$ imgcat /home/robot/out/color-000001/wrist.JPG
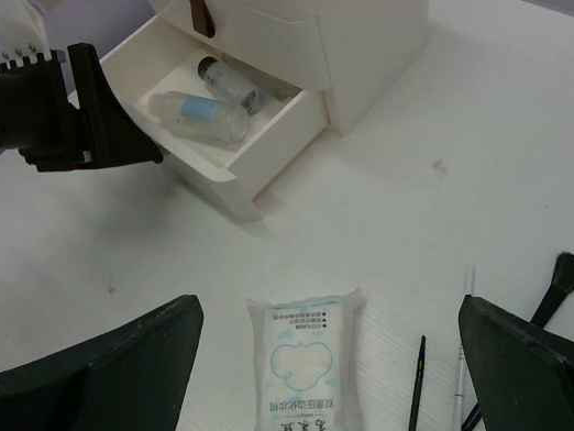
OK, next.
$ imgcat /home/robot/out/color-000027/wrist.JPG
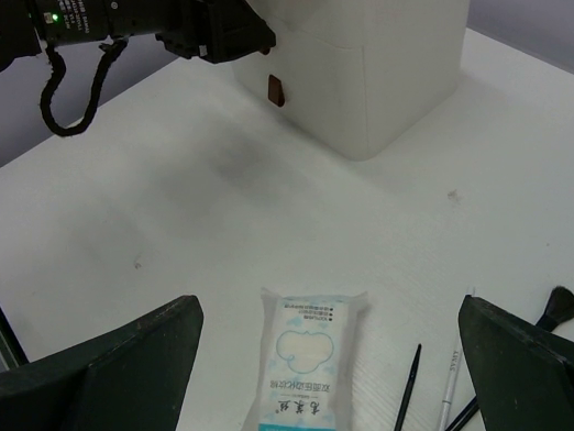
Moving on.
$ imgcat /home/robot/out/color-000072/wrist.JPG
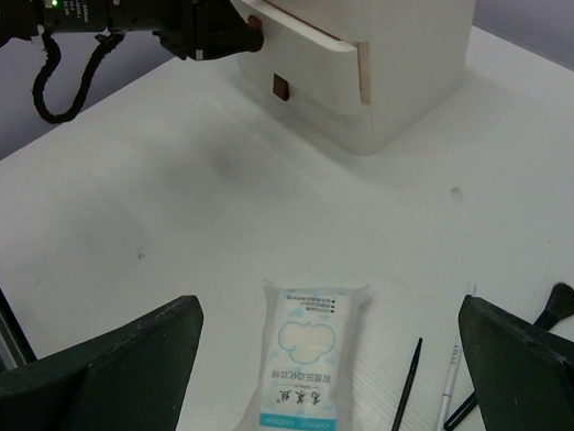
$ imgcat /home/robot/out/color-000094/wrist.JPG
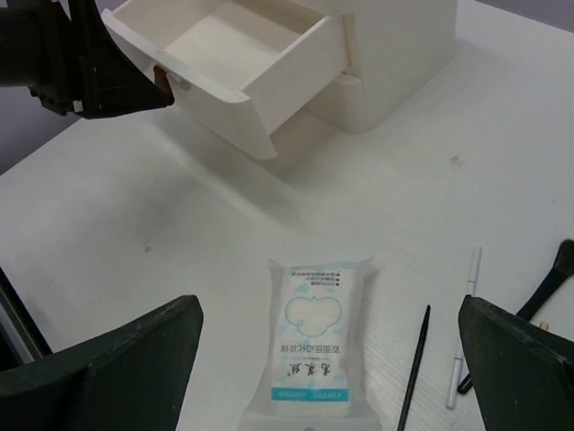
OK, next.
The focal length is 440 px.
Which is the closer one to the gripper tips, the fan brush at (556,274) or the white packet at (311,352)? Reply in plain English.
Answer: The white packet is the closer one.
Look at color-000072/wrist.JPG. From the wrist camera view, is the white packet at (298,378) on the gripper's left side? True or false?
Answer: True.
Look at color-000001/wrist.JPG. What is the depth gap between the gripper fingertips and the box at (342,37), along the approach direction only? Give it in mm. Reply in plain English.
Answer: About 302mm, forward only.
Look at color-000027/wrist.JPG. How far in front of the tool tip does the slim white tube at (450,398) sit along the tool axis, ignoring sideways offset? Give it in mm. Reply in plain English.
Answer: The slim white tube at (450,398): 59mm.
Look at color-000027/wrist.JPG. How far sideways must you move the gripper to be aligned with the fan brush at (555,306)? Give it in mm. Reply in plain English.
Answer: Should be 207mm to the right.
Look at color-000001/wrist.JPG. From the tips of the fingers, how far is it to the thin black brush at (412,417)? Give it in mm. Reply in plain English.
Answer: I estimate 232mm.
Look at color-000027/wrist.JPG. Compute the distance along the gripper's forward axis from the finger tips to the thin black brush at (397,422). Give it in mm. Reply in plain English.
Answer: Around 42mm forward.
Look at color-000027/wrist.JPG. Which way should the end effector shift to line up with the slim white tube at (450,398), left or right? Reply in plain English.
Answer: Right, that's it.
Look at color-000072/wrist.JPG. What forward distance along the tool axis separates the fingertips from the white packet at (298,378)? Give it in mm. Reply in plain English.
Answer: Approximately 64mm.
